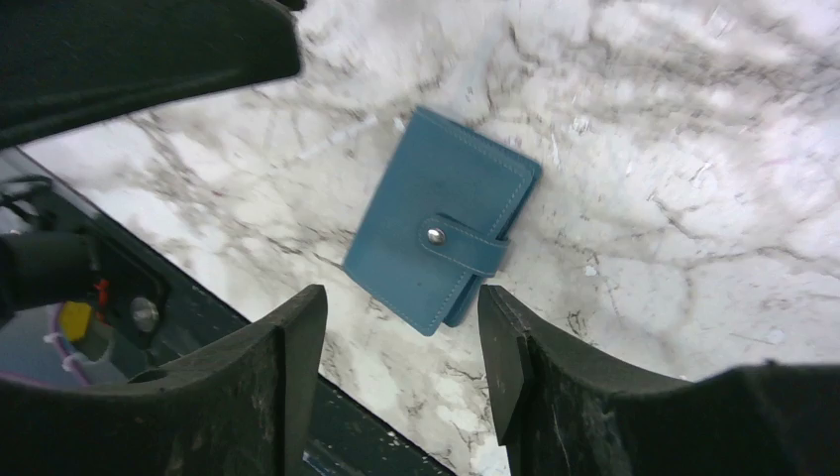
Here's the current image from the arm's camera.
In reality, the card holder is 80 millimeters wide.
The actual distance between the card holder at <456, 185> and the metal snap stud at <436, 233> is close to 27 millimeters.
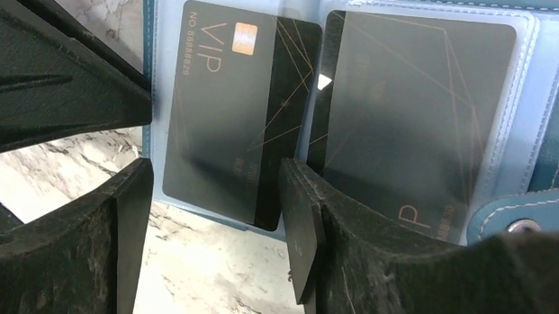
The actual distance between the dark card at <413, 70> and the black plastic VIP card at <247, 58> is close to 59 millimeters.
